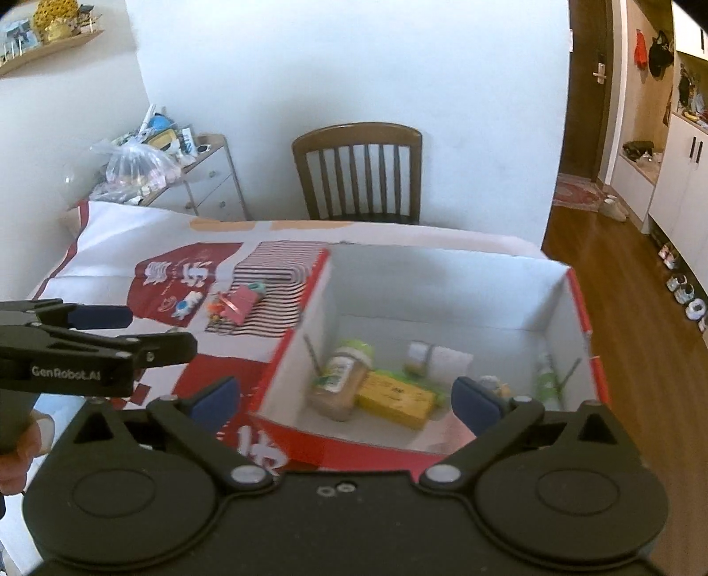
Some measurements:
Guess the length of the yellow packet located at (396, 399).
That's around 7.3 centimeters.

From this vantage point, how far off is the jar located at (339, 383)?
It's 31.1 centimeters away.

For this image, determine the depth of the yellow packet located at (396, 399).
Approximately 30.4 centimeters.

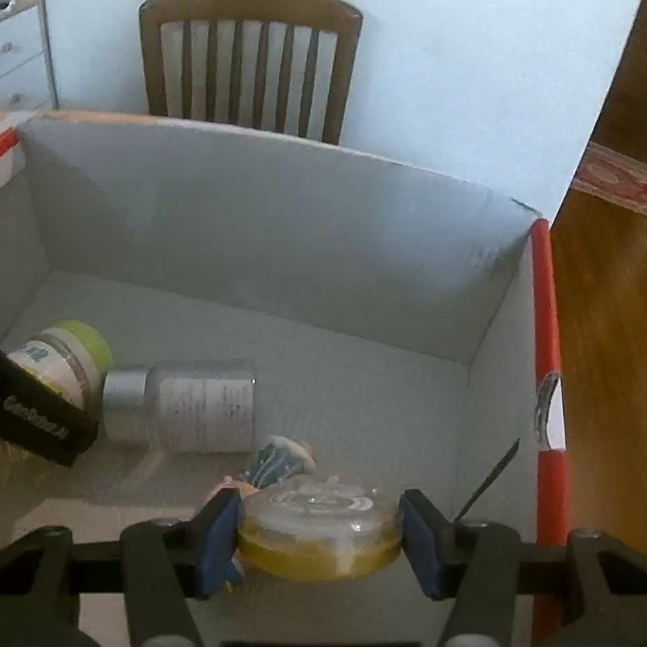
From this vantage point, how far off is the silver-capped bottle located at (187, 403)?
It's 20.9 centimeters away.

